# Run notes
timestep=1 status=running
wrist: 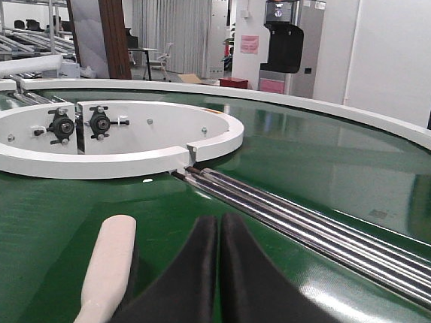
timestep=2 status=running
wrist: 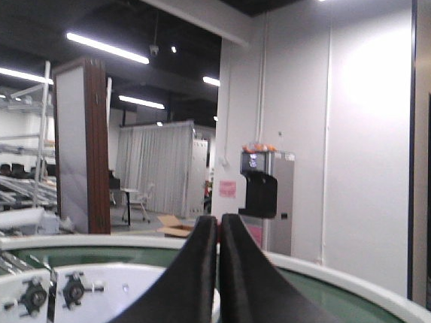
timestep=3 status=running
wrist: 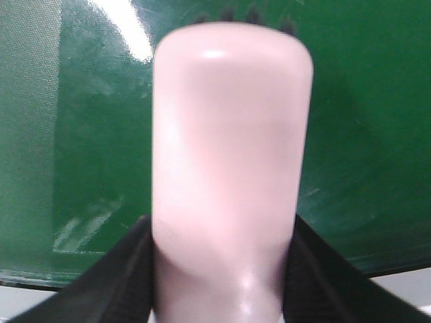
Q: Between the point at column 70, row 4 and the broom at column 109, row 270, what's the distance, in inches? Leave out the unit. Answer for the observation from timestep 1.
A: 92.2
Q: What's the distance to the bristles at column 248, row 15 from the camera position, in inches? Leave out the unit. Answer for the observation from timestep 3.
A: 8.3
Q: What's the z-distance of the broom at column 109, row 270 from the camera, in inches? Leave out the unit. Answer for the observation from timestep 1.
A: 13.0
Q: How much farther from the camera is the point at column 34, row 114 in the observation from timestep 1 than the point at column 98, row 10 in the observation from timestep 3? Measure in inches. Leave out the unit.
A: 31.0
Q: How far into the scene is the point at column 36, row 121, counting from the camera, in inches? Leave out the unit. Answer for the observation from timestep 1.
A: 39.6
